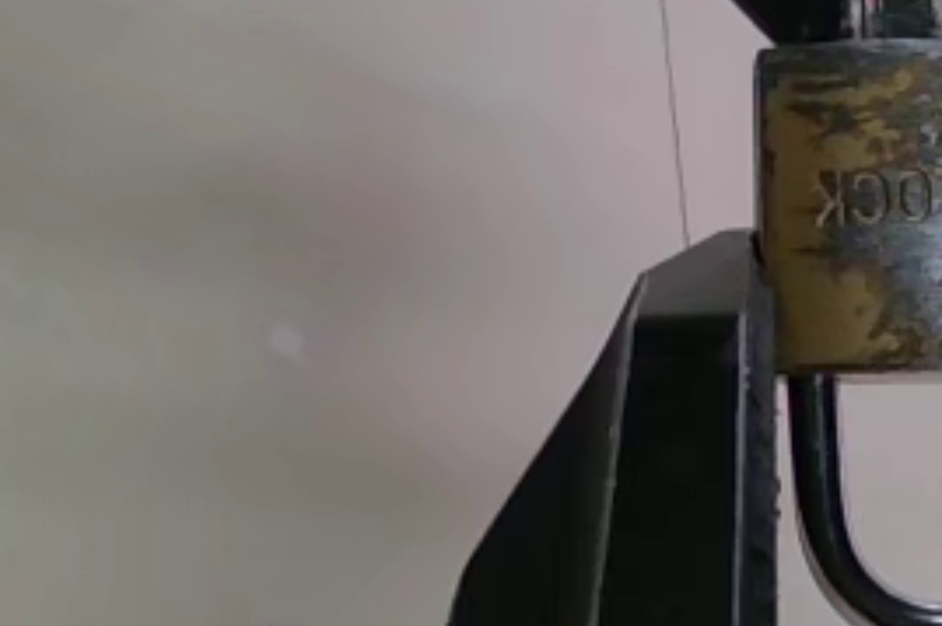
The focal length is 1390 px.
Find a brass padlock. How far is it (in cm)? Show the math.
Pixel: (926, 166)
Opposite edges: (927, 40), (927, 368)
Apparent size = 368 − 40 = 328 px
Real size ≈ 2.4 cm
Distance = focal length × real size ÷ apparent size = 1390 × 2.4 ÷ 328 = 10.2 cm
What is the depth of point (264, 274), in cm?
22.5
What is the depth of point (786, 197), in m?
0.098
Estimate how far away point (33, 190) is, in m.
0.202
